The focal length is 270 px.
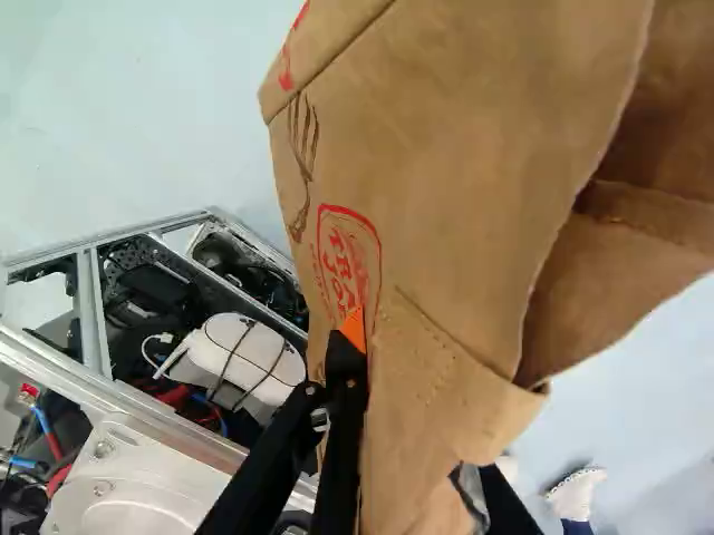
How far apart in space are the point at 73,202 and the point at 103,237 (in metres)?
0.554

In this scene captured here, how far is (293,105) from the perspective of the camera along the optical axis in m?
0.129

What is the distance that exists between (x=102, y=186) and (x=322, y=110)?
2.880ft

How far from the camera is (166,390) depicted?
32.4cm

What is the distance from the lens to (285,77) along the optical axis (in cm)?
12.8

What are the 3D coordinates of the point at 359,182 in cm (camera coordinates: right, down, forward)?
(-0.3, -3.5, 9.8)

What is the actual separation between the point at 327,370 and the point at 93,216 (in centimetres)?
92.4

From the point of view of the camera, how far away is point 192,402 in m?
0.333

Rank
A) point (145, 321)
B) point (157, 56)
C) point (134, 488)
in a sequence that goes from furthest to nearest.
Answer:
point (157, 56) > point (145, 321) > point (134, 488)

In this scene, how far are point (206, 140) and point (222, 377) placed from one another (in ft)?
1.899

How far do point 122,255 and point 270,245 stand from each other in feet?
1.242

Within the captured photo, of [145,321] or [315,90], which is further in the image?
[145,321]

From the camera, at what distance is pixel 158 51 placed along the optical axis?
564 mm

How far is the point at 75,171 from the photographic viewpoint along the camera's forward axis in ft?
2.117

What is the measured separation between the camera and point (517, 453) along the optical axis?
3.557 ft

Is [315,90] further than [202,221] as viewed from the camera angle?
No

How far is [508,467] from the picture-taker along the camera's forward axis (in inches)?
41.01

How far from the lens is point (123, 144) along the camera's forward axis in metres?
0.631

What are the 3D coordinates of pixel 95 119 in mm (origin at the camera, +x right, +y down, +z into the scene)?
(-648, -374, 608)

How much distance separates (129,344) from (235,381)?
195mm

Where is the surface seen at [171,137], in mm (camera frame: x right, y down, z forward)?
(-472, -335, 631)

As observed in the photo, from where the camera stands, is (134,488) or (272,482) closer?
(272,482)

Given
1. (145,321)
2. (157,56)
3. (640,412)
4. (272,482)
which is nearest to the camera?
(272,482)
